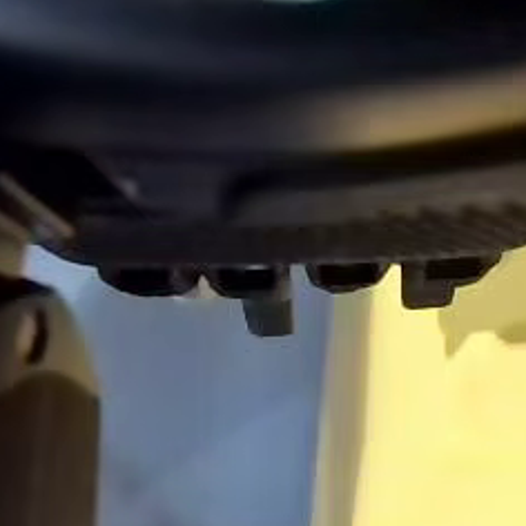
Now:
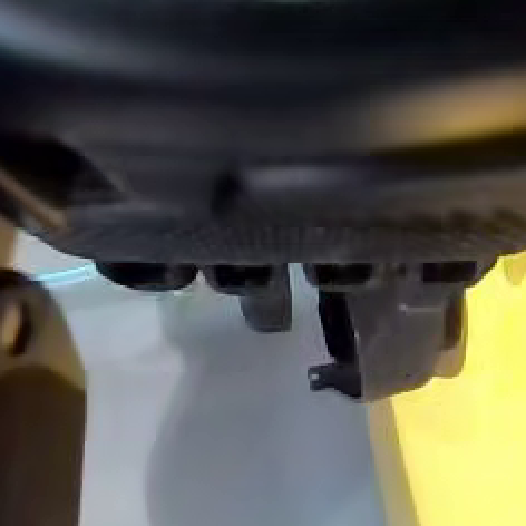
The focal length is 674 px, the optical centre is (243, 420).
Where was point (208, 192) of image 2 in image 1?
on the gripper
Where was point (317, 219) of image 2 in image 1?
on the gripper
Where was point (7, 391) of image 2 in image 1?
on the gripper
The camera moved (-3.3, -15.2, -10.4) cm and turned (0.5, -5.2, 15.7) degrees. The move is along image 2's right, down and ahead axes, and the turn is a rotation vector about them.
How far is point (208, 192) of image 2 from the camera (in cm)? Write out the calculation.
Same point in image 1: it moves with the camera, so can't triangulate
Depth ≈ 5.7 cm
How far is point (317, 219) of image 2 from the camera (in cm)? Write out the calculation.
Same point in image 1: it moves with the camera, so can't triangulate
Depth ≈ 6.2 cm
